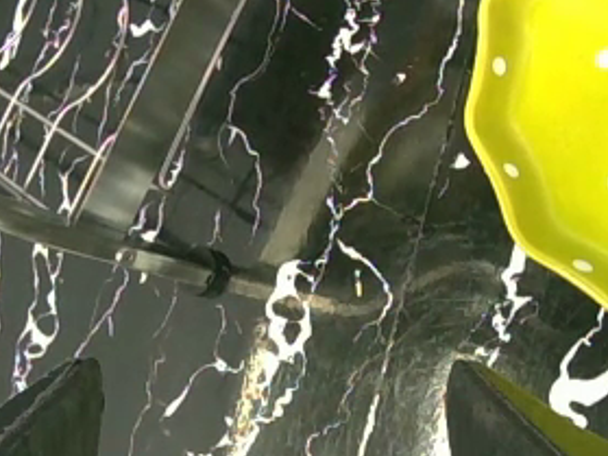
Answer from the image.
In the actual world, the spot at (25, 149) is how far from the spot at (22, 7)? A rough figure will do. 9 cm
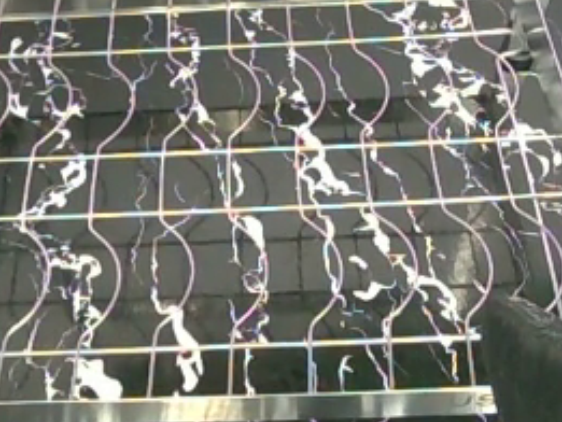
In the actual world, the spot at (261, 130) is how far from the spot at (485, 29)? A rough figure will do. 18 cm
